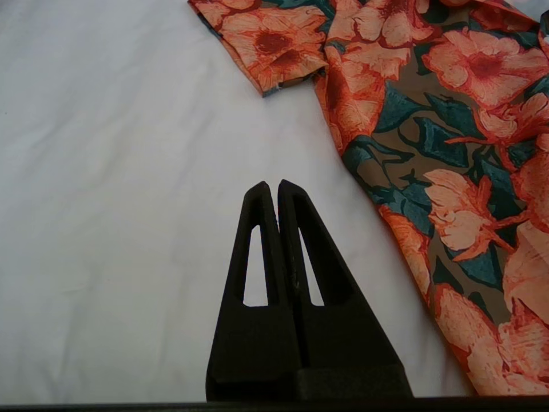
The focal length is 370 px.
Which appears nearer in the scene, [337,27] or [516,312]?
[516,312]

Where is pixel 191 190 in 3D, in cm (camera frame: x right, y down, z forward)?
(-6.8, -1.2, 29.6)

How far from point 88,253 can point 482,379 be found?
0.900 ft

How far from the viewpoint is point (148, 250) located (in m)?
0.273

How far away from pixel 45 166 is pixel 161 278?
0.494 feet

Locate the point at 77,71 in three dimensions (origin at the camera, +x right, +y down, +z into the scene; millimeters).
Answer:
(-199, -136, 358)

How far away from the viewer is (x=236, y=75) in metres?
0.358

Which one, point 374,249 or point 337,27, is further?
point 337,27

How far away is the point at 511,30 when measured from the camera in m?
0.387

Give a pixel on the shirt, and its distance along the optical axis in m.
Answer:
(475, 143), 0.310 m

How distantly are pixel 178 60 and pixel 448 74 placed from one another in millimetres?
256

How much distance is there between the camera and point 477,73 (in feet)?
1.150

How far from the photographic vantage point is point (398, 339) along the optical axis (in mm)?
244

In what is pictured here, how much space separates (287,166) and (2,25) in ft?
1.232

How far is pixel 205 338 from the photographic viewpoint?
25.0 centimetres

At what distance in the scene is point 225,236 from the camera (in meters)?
0.279

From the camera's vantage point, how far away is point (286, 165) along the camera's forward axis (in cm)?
30.7
